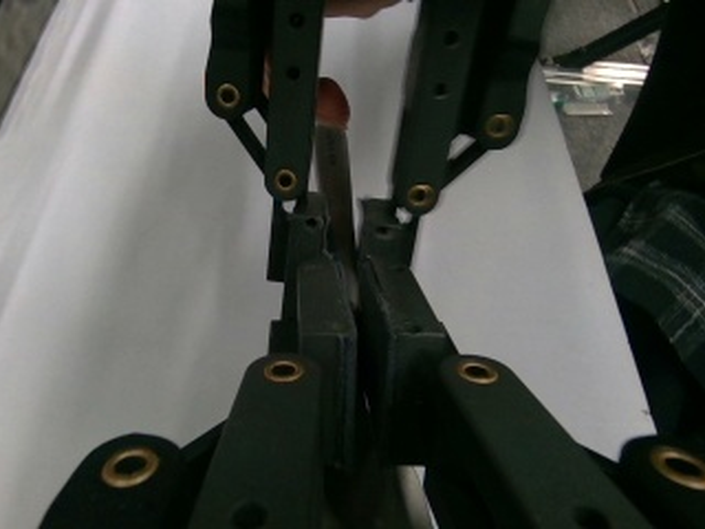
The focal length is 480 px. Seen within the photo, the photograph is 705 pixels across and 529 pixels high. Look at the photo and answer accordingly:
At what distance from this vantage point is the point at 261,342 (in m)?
0.168

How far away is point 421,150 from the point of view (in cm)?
10.9

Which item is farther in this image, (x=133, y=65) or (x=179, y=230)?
(x=133, y=65)

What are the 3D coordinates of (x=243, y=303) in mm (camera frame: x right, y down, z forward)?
(-41, 14, 175)

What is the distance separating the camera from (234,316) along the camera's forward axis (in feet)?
0.565

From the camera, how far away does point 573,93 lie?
1092mm

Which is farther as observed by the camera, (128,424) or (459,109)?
(128,424)

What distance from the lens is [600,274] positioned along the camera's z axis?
200mm

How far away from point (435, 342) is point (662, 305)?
0.216m

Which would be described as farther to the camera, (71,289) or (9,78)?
(9,78)

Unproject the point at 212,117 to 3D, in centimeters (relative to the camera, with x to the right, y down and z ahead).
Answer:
(-6.6, -6.9, 21.8)

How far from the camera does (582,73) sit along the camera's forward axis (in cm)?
113.0

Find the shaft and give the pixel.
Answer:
(333, 155)

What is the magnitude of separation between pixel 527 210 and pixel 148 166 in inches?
6.48

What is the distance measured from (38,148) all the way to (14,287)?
0.227ft

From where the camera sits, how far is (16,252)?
173mm

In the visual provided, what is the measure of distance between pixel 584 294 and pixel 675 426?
88mm

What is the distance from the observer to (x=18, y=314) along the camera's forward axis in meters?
0.162
